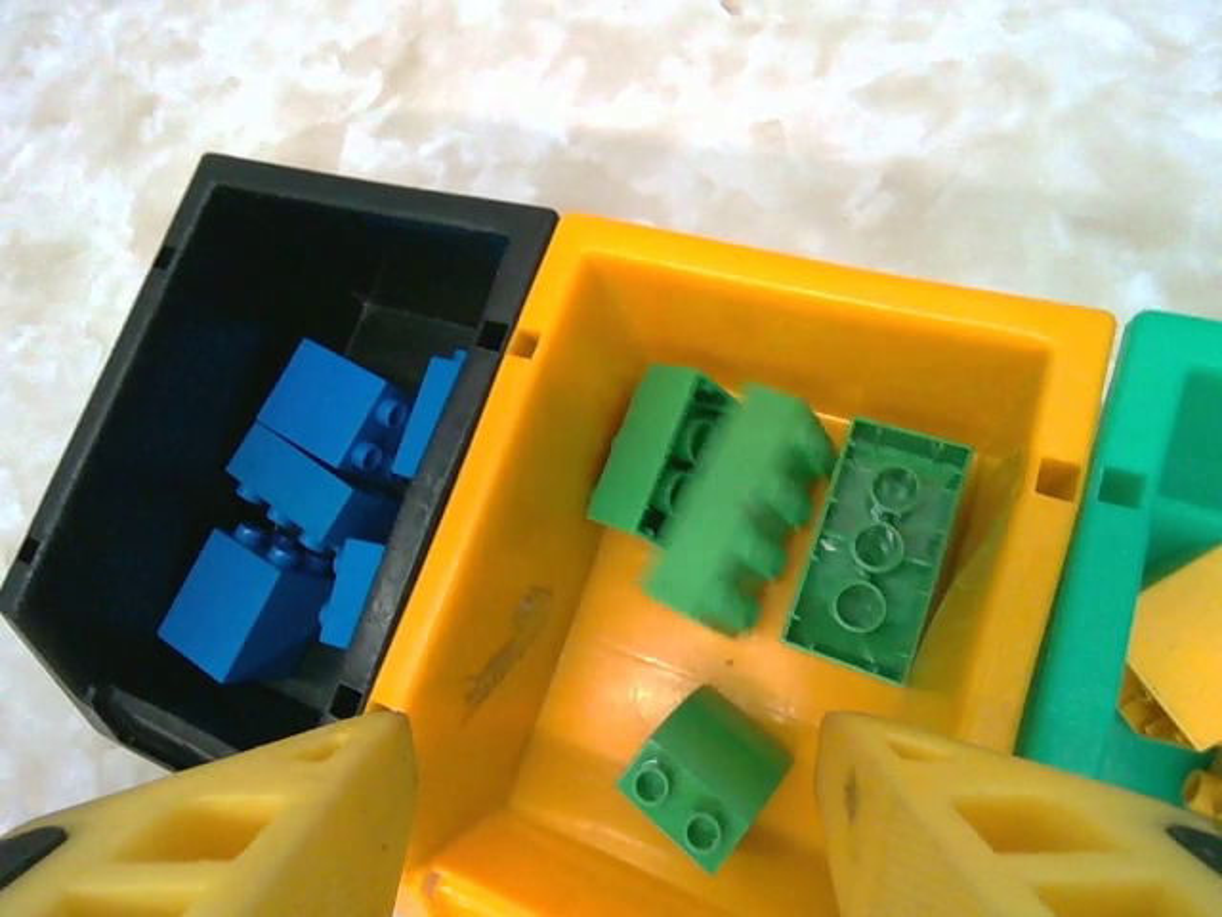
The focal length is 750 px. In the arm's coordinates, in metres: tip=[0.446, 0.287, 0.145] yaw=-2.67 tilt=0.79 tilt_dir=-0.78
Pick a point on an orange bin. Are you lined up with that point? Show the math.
Orange bin: pixel (575, 277)
Going straight down, the gripper lands at: (744, 719)
Error right in the image ≈ -0.025 m
Error up in the image ≈ 0.099 m
Image right, in the arm's axes = (cos(yaw), sin(yaw)) = (cos(-2.67), sin(-2.67)) = (-0.891, -0.454)
Image up, in the arm's axes = (-sin(yaw), cos(yaw)) = (0.454, -0.891)
Move = error right × image right + error up × image up = -0.025 × (-0.891, -0.454) + 0.099 × (0.454, -0.891) = (0.067, -0.077) m
Goal = tip + move = (0.446, 0.287) + (0.067, -0.077) = (0.513, 0.210) m
Distance to move = √(0.067² + (-0.077)²) = 0.102 m
Lined up (within 0.02 m)? 0.102 ≥ 0.02, so no
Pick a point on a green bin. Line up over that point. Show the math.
Green bin: pixel (1127, 423)
Going straight down, the gripper lands at: (744, 719)
Error right in the image ≈ 0.081 m
Error up in the image ≈ 0.053 m
Image right, in the arm's axes = (cos(yaw), sin(yaw)) = (cos(-2.67), sin(-2.67)) = (-0.891, -0.454)
Image up, in the arm's axes = (-sin(yaw), cos(yaw)) = (0.454, -0.891)
Move = error right × image right + error up × image up = 0.081 × (-0.891, -0.454) + 0.053 × (0.454, -0.891) = (-0.048, -0.084) m
Goal = tip + move = (0.446, 0.287) + (-0.048, -0.084) = (0.398, 0.203) m
Distance to move = √((-0.048)² + (-0.084)²) = 0.097 m
Lined up before the move (within 0.02 m)? 0.097 ≥ 0.02, so no
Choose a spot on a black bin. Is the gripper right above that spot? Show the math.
Black bin: pixel (115, 480)
Going straight down, the gripper lands at: (744, 719)
Error right in the image ≈ -0.169 m
Error up in the image ≈ 0.066 m
Image right, in the arm's axes = (cos(yaw), sin(yaw)) = (cos(-2.67), sin(-2.67)) = (-0.891, -0.454)
Image up, in the arm's axes = (-sin(yaw), cos(yaw)) = (0.454, -0.891)
Move = error right × image right + error up × image up = -0.169 × (-0.891, -0.454) + 0.066 × (0.454, -0.891) = (0.181, 0.018) m
Goal = tip + move = (0.446, 0.287) + (0.181, 0.018) = (0.627, 0.305) m
Distance to move = √(0.181² + 0.018²) = 0.182 m
Lined up (within 0.02 m)? 0.182 ≥ 0.02, so no
